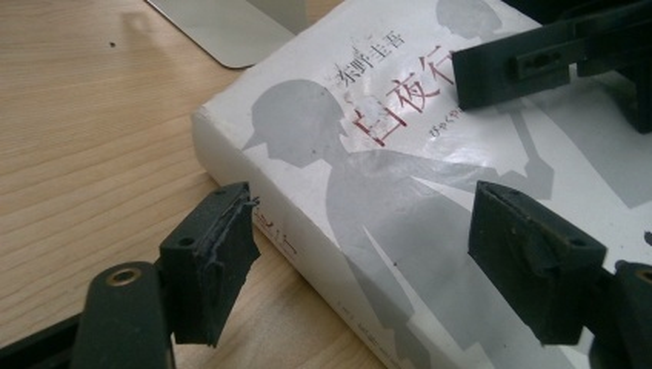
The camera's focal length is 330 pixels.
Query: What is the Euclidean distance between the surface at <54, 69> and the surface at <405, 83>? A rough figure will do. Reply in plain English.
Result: Going straight from the surface at <54, 69> to the surface at <405, 83> covers 8 in.
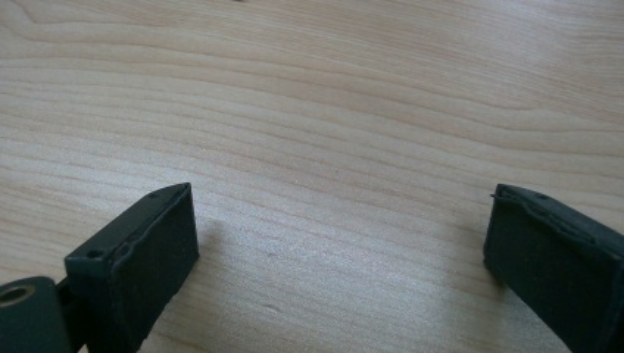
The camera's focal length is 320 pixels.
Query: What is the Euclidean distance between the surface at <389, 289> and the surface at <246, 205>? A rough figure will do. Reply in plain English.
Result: Going straight from the surface at <389, 289> to the surface at <246, 205> covers 2 in.
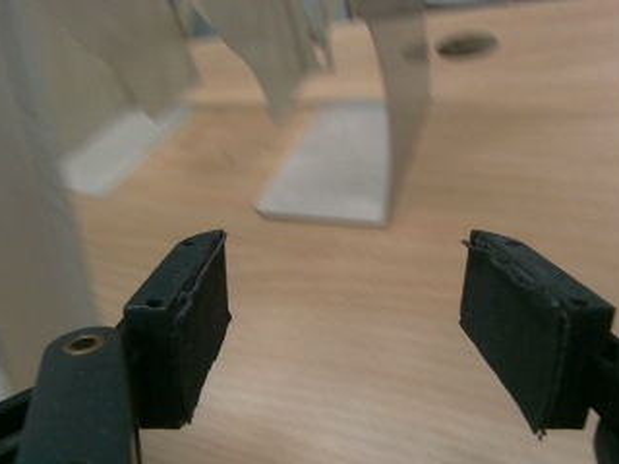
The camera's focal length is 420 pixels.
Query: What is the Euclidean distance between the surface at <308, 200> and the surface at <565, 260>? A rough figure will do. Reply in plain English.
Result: Going straight from the surface at <308, 200> to the surface at <565, 260> covers 5 in.
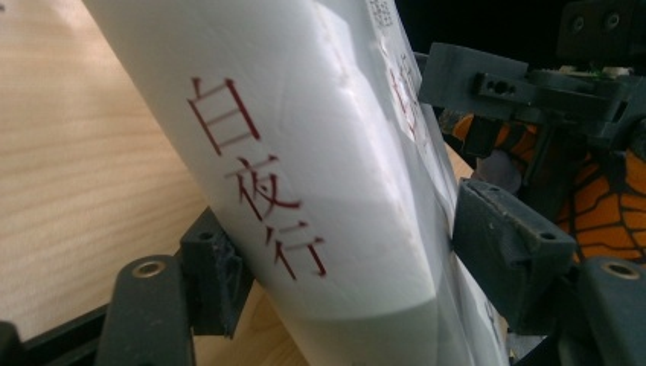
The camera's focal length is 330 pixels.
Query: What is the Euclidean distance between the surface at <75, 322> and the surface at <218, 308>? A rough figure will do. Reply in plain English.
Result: Going straight from the surface at <75, 322> to the surface at <218, 308> covers 1 in.
